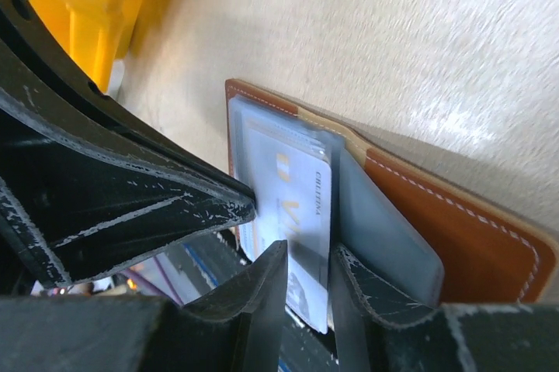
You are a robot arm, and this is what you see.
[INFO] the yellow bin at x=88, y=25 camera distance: 21 centimeters
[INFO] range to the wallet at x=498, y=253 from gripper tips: 8 centimeters
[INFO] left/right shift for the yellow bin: left by 14 centimeters
